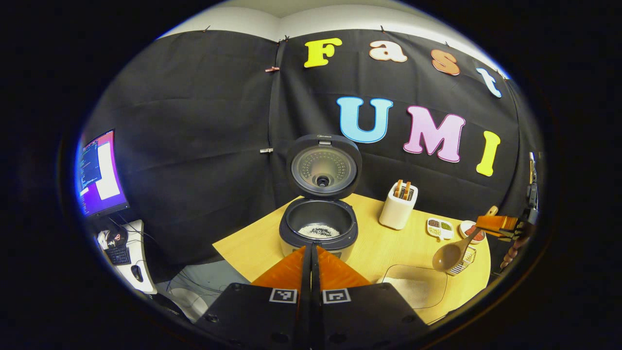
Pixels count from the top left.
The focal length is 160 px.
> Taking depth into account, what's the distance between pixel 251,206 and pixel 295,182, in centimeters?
69.7 centimeters
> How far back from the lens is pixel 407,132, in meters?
0.708 meters
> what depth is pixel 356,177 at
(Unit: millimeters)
467 millimeters
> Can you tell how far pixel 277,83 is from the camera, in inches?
37.4 inches
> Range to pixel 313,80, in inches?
33.9 inches
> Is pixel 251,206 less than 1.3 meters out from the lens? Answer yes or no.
Yes
